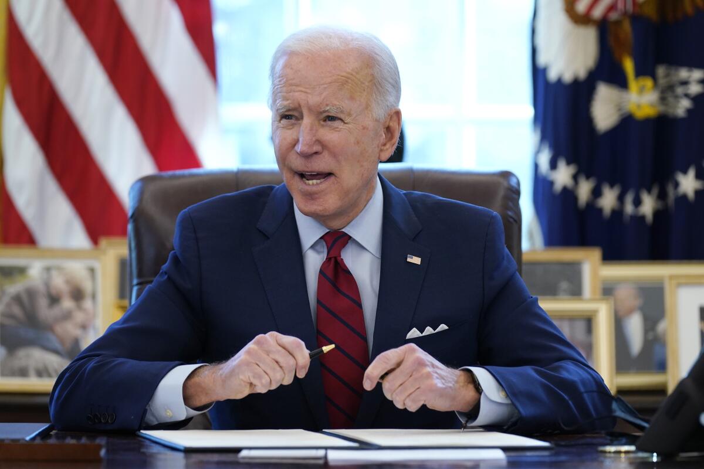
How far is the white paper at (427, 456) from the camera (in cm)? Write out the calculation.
Endpoints: (326, 457), (506, 456)
Actual span ≈ 25.2 cm
Apparent span = sqrt((506 - 326)^2 + (457 - 456)^2) = 180 px
Focal length ≈ 1800 px
Distance from the camera = focal length * actual span / apparent span = 1800 * 25.2 / 180 = 252.0 cm
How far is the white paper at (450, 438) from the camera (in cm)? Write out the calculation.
Endpoints: (342, 438), (538, 439)
Actual span ≈ 30.8 cm
Apparent span = sqrt((538 - 342)^2 + (439 - 438)^2) = 196 px
Distance from the camera = focal length * actual span / apparent span = 1800 * 30.8 / 196 = 282.9 cm
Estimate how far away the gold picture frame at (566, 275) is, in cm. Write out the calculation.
Endpoints: (521, 270), (600, 270)
Actual span ≈ 29.1 cm
Apparent span = 600 - 521 = 79 px
Distance from the camera = focal length * actual span / apparent span = 1800 * 29.1 / 79 = 663.0 cm
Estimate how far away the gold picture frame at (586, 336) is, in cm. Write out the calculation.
Endpoints: (539, 299), (616, 391)
Actual span ≈ 42.2 cm
Apparent span = sqrt((616 - 539)^2 + (391 - 299)^2) = 120 px
Distance from the camera = focal length * actual span / apparent span = 1800 * 42.2 / 120 = 633.0 cm
